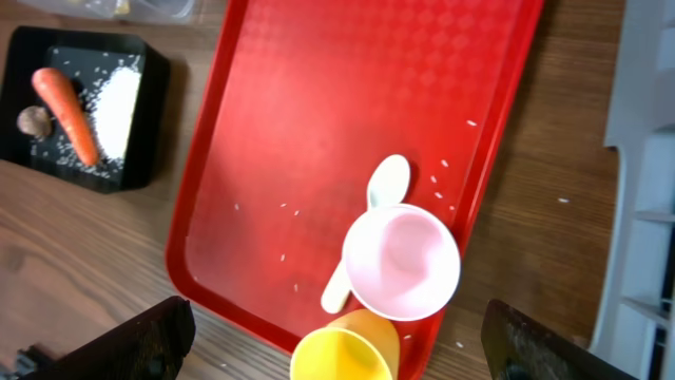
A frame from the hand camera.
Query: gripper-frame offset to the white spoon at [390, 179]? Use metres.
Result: right by 0.048 m, down by 0.046 m and forward by 0.205 m
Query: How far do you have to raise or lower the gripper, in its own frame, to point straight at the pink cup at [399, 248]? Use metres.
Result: down by 0.102 m
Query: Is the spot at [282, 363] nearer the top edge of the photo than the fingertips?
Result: no
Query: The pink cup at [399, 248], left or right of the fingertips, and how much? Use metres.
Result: right by 0.056 m
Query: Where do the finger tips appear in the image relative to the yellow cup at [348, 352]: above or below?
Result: above
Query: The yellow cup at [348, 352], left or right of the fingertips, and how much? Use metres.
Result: right by 0.012 m
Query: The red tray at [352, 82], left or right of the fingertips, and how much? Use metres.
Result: right by 0.016 m
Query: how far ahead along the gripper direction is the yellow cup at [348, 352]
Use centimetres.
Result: 15.2 cm
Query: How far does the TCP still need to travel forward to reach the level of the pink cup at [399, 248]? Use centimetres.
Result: 18.3 cm
